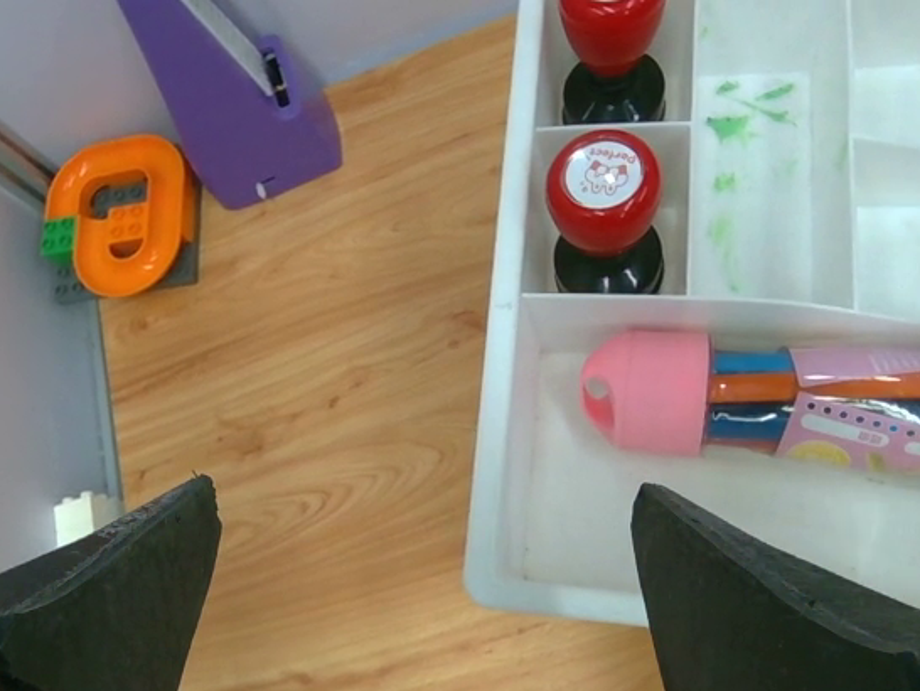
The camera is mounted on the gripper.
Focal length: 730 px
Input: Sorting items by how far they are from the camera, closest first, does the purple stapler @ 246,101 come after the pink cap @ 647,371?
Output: Yes.
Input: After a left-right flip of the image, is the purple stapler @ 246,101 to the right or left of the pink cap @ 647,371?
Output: Right.
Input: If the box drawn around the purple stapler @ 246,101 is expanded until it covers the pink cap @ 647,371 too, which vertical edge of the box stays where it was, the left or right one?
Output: Left.
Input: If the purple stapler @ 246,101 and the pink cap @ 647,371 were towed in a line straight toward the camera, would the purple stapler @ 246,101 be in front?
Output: No.
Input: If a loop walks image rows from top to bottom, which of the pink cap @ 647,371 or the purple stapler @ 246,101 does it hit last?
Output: The pink cap.
